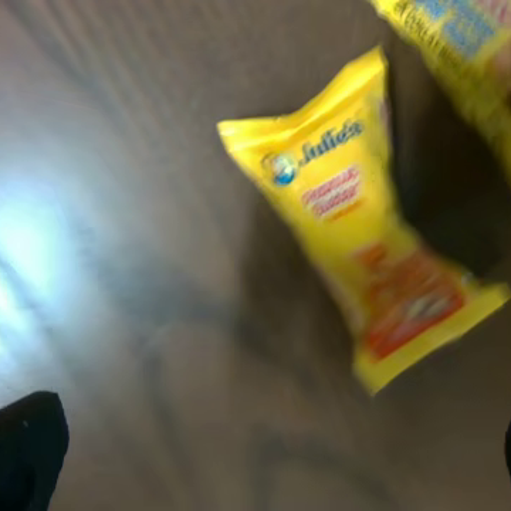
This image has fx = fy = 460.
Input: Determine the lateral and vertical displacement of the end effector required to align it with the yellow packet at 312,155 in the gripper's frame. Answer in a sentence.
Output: The in-plane displacement from the gripper axis to the yellow packet at 312,155 amounts to 11 millimeters to the right and 33 millimeters up.
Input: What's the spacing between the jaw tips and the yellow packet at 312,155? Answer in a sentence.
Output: The separation between the fingertips and the yellow packet at 312,155 measures 96 millimeters.
